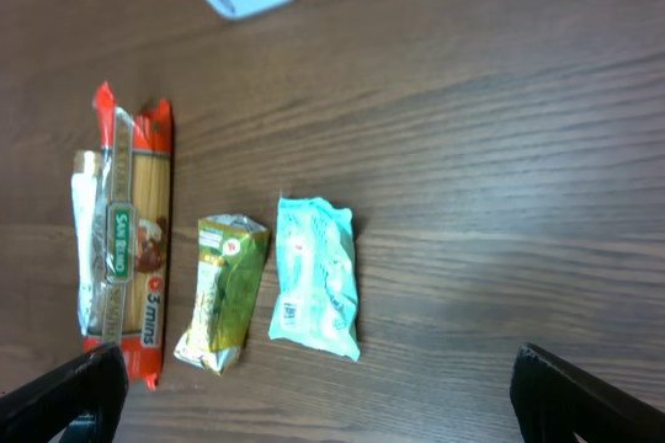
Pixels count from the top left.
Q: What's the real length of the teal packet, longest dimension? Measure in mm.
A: 126 mm
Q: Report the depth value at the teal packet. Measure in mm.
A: 324 mm
